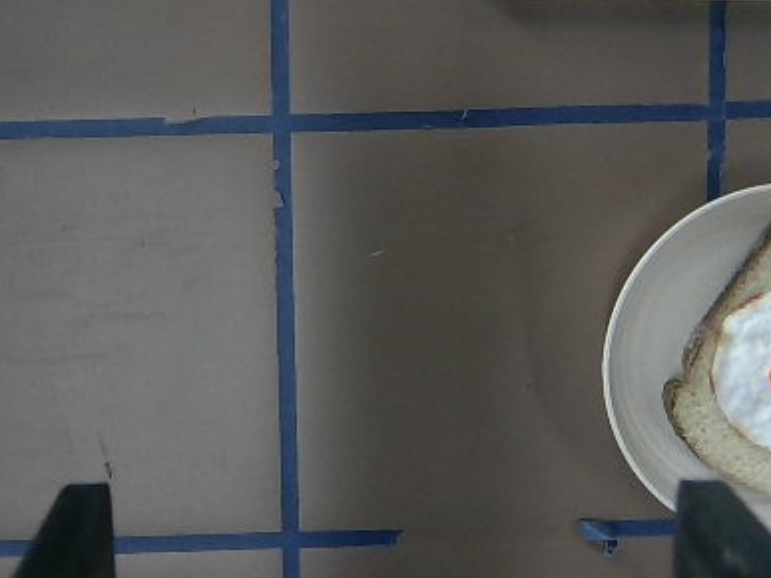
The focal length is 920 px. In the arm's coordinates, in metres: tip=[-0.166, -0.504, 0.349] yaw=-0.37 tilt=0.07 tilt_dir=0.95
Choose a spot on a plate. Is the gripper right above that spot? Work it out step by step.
Plate: at (692, 262)
Spot straight below the gripper: (330, 251)
Offset right in the picture ≈ 0.201 m
Offset up in the picture ≈ -0.010 m
Picture right, in the arm's axes = (cos(yaw), sin(yaw)) = (cos(-0.37), sin(-0.37)) = (0.932, -0.362)
Picture up, in the arm's axes = (-sin(yaw), cos(yaw)) = (0.362, 0.932)
Move = offset right · picture right + offset up · picture up = 0.201 · (0.932, -0.362) + (-0.010) · (0.362, 0.932) = (0.184, -0.082) m
New position = tip + move = (-0.166, -0.504) + (0.184, -0.082) = (0.018, -0.586) m
Length of the move = √(0.184² + (-0.082)²) = 0.201 m
Lined up (within 0.02 m)? 0.201 ≥ 0.02, so no
